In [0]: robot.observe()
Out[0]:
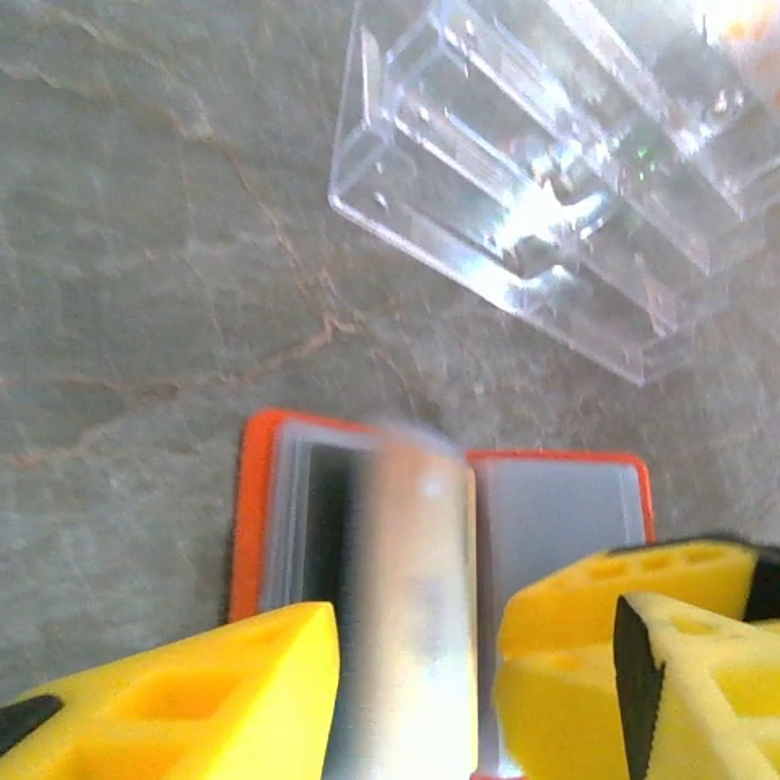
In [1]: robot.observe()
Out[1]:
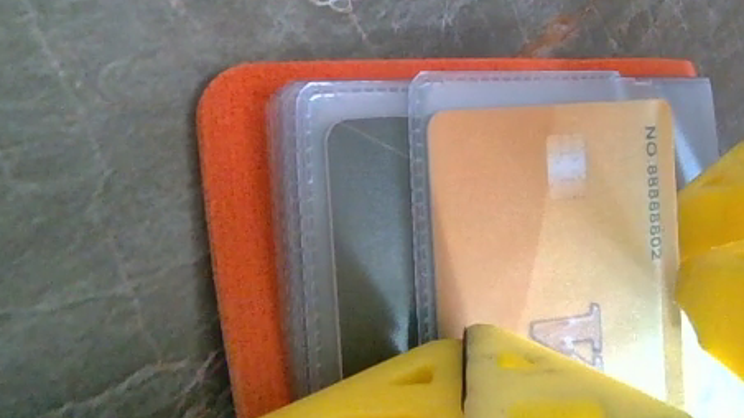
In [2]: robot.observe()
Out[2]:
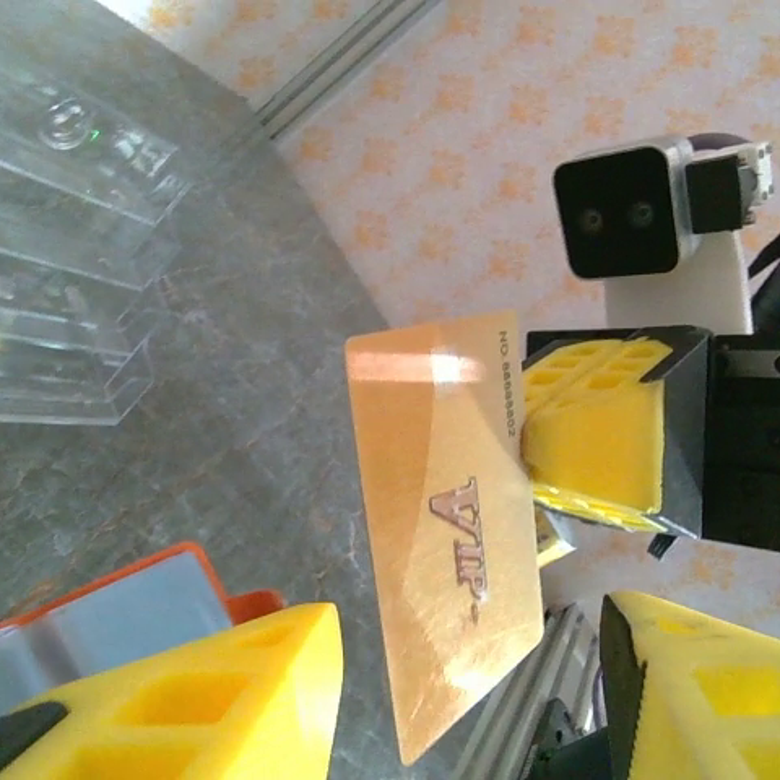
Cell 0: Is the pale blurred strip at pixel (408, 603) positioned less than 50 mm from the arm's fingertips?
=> no
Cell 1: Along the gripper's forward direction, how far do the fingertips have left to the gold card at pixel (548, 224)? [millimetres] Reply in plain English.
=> 18 mm more.
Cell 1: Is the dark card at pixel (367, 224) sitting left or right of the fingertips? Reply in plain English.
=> It's left for the dark card at pixel (367, 224).
